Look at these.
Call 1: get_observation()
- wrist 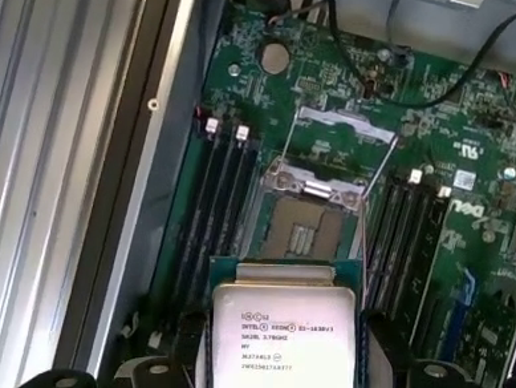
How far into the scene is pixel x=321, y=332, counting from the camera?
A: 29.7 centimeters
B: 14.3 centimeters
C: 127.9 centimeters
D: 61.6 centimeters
B
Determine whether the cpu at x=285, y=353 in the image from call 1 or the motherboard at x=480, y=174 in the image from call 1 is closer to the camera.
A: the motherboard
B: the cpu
B
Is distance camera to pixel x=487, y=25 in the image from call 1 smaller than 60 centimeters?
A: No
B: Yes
B
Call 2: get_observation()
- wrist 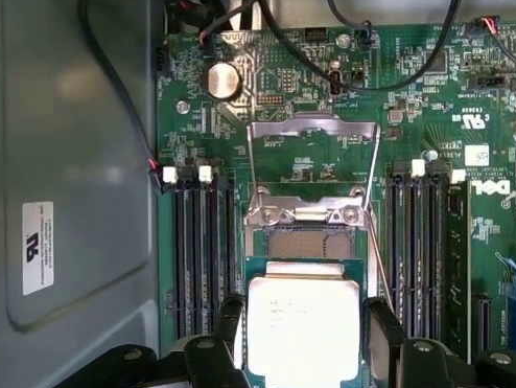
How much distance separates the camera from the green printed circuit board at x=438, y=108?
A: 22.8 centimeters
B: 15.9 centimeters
A
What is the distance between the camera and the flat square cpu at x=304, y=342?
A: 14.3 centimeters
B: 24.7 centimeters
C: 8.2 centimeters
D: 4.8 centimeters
A
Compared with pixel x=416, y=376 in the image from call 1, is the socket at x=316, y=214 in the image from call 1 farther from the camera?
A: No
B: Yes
B
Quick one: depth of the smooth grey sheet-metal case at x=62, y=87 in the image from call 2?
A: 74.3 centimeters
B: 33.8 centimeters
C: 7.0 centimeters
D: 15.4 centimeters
D
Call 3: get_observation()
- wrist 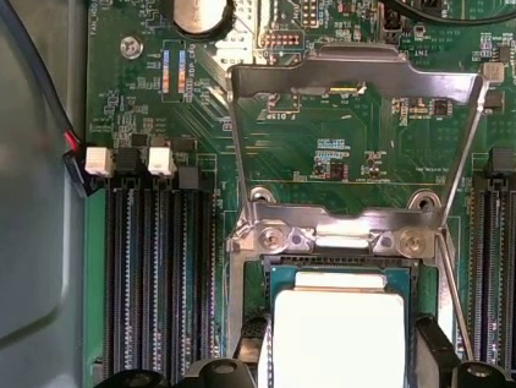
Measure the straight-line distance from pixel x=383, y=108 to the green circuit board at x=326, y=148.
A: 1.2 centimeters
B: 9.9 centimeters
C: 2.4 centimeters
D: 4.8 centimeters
C
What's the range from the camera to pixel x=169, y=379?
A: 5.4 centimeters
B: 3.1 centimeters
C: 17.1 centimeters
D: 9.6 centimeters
C
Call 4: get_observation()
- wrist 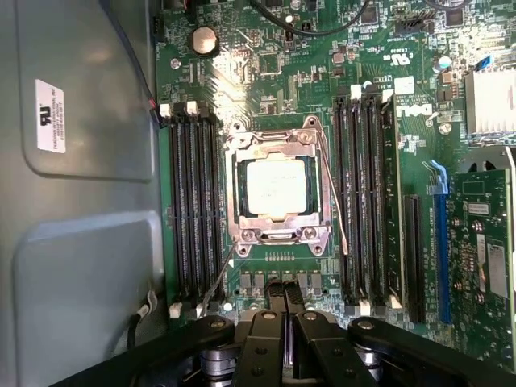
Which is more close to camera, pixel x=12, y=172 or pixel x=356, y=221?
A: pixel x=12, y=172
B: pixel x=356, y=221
A
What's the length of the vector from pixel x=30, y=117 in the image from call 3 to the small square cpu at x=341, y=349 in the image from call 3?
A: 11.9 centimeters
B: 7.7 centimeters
A
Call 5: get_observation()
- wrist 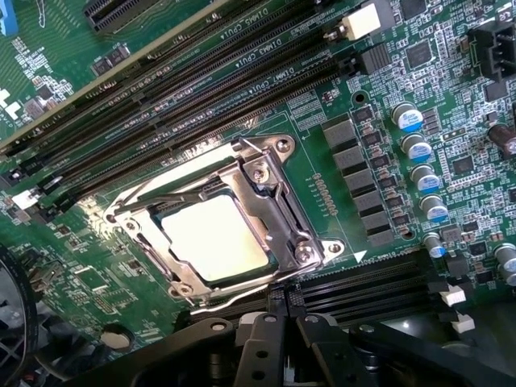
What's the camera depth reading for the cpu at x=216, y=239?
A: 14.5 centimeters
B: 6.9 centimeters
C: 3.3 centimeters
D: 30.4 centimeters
A
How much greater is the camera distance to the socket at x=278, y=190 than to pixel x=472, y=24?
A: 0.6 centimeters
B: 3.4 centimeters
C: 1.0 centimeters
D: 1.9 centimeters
B
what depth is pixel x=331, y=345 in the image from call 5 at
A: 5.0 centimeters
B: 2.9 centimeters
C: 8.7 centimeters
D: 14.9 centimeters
C
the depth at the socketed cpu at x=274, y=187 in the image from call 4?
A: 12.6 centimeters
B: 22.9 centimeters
B
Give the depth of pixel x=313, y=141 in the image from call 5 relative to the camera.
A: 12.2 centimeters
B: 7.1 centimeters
A
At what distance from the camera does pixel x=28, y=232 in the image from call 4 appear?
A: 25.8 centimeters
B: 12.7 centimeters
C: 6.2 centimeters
B
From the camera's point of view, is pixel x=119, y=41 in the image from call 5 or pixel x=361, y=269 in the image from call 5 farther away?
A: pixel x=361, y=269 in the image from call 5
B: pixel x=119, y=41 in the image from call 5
A
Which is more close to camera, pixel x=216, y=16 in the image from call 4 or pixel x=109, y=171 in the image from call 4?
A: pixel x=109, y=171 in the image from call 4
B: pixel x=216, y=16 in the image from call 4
A
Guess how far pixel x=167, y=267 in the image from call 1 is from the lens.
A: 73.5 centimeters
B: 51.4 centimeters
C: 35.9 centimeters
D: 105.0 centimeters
C
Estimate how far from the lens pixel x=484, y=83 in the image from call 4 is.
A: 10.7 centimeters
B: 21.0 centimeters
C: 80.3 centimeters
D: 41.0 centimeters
B
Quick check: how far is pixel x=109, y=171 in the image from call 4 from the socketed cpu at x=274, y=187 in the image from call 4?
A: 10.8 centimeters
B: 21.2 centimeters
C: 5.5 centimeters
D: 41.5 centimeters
A
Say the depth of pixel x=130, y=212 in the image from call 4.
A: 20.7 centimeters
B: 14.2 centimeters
A
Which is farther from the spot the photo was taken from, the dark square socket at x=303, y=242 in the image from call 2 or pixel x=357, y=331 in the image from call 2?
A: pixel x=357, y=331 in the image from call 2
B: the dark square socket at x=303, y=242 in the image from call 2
B
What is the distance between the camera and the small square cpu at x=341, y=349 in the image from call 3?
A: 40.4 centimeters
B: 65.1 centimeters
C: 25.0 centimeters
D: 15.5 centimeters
D
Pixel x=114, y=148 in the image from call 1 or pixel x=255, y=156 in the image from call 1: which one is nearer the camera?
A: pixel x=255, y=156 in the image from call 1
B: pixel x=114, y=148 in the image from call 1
B
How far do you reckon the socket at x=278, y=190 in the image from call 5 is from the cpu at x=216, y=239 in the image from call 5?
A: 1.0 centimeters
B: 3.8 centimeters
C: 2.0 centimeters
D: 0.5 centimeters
B
